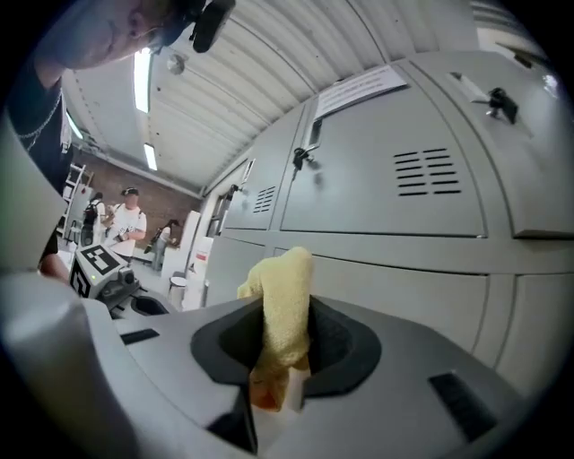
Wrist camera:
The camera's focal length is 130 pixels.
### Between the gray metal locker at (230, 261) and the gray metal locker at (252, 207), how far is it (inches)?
Somewhere around 5.8in.

